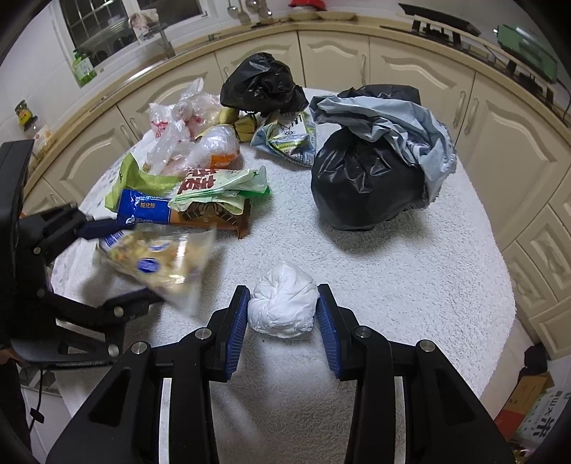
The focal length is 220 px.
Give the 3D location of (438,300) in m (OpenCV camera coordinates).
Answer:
(0.095, 0.040, 0.104)

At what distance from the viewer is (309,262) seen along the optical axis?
0.137 m

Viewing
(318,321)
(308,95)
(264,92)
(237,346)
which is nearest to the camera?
(237,346)

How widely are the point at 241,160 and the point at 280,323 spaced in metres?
0.161

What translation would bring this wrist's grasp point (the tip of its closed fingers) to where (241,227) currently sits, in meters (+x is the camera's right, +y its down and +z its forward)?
(-0.028, -0.041, 0.023)

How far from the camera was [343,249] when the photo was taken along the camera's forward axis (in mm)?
137

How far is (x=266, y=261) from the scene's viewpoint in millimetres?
142

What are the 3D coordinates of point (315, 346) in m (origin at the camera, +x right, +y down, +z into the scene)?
(0.019, 0.061, 0.108)

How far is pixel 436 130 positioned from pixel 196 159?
0.593 ft

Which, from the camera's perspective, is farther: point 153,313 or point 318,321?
point 153,313

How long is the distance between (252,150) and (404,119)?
15.4 centimetres

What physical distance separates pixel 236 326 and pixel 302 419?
6.7 centimetres

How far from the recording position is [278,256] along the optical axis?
0.143m

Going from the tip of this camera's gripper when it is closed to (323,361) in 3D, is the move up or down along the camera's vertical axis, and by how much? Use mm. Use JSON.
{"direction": "down", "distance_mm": 32}

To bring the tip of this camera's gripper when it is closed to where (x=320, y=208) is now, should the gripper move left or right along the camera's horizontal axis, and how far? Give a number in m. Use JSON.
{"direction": "right", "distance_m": 0.023}

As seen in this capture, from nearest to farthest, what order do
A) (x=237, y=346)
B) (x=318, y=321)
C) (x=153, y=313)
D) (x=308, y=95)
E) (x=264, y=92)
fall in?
(x=237, y=346) → (x=318, y=321) → (x=153, y=313) → (x=264, y=92) → (x=308, y=95)

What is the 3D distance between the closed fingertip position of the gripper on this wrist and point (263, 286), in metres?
0.023

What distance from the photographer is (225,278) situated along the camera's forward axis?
0.461 ft

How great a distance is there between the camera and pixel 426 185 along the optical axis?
0.314 feet

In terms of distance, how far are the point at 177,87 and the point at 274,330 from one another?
32.80 inches

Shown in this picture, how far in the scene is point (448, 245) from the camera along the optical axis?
0.118 m

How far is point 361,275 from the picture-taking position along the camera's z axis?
12.5cm

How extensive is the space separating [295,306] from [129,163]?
156 millimetres

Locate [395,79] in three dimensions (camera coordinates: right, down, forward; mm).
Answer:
(382, -511, 519)

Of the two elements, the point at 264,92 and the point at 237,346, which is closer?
the point at 237,346

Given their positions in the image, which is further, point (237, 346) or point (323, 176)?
point (323, 176)

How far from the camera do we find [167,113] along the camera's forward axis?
0.219 meters
